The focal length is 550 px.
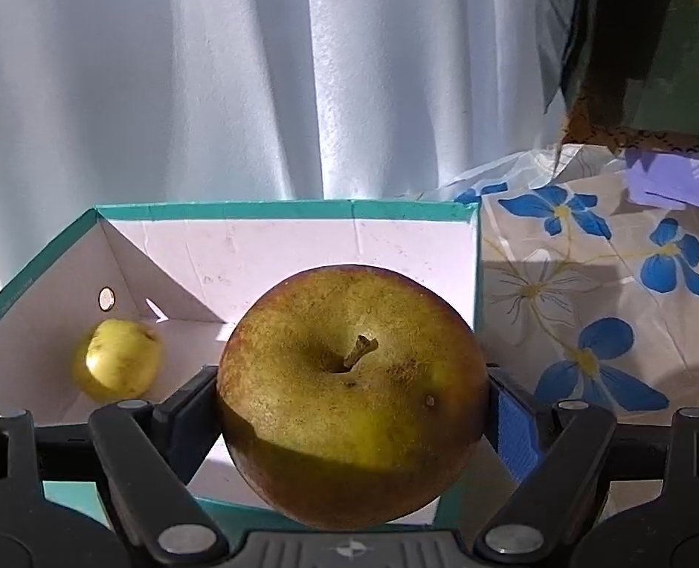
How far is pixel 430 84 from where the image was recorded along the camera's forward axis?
0.481 meters

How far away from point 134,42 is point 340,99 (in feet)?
0.624

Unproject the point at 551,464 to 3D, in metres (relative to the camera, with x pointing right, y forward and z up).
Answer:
(0.029, 0.074, -0.027)

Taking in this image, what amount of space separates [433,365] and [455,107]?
43.7 cm

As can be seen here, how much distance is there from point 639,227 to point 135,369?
425 mm

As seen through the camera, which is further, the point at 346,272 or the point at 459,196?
the point at 459,196

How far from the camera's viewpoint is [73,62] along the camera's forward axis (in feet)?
1.295

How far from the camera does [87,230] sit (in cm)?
38.3

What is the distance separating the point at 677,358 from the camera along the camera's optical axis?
1.068 feet

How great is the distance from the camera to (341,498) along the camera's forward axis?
0.348 ft

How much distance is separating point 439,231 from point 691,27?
19.8 cm

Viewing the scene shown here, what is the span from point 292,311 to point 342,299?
11mm

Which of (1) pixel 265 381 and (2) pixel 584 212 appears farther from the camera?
(2) pixel 584 212

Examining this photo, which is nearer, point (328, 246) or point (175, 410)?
point (175, 410)

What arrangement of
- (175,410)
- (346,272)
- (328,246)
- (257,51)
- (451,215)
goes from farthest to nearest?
(257,51) > (328,246) > (451,215) > (346,272) > (175,410)

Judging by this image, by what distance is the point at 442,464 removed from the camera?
109 millimetres

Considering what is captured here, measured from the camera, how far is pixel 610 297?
1.254 feet

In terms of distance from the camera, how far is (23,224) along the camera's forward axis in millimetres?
452

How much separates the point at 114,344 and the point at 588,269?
0.356 meters

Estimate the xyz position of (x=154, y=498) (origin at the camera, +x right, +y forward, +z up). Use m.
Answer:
(-0.025, 0.066, -0.028)

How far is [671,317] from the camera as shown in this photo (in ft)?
1.166

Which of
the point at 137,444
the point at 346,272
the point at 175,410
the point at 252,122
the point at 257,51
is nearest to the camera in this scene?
the point at 137,444

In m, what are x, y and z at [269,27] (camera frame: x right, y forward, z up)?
(-0.068, 0.430, 0.216)
